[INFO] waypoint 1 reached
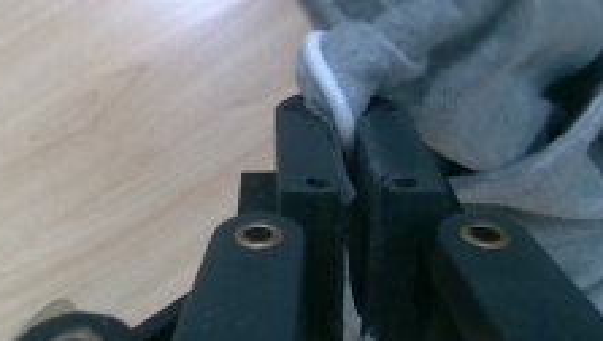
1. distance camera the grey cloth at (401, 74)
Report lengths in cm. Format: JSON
{"value_cm": 10.9}
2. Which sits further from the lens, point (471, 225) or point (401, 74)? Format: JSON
{"value": "point (401, 74)"}
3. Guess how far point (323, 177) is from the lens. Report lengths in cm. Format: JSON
{"value_cm": 8.5}
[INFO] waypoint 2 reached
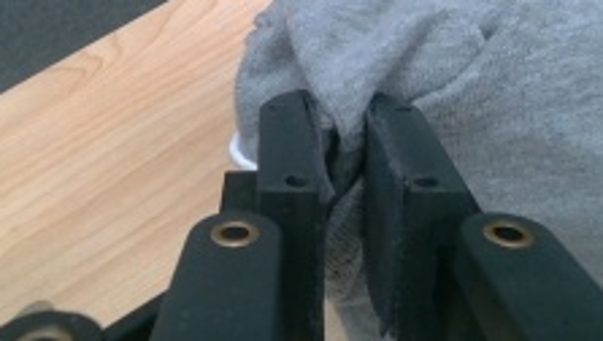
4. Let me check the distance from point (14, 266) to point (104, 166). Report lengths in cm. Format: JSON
{"value_cm": 6.4}
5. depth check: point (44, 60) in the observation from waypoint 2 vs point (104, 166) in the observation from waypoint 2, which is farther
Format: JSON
{"value": "point (44, 60) in the observation from waypoint 2"}
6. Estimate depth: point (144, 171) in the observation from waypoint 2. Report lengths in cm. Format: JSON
{"value_cm": 30.2}
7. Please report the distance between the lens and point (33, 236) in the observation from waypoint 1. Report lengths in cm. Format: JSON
{"value_cm": 22.2}
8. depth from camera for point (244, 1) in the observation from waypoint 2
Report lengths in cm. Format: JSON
{"value_cm": 35.6}
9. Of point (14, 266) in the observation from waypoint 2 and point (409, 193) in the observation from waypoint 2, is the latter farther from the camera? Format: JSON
{"value": false}
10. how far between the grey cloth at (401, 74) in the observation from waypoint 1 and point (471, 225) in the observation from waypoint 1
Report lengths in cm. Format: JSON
{"value_cm": 4.2}
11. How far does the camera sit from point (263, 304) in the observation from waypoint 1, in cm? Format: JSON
{"value_cm": 6.2}
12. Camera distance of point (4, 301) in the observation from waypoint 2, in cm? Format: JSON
{"value_cm": 27.5}
